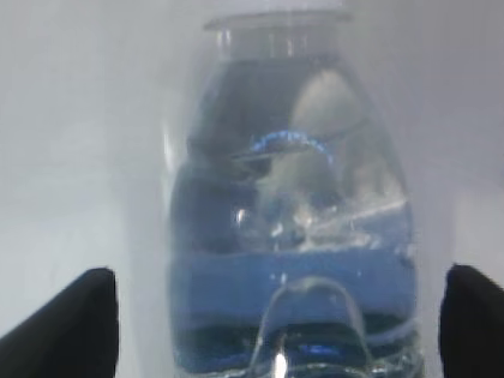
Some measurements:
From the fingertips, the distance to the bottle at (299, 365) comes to 0.4 in.
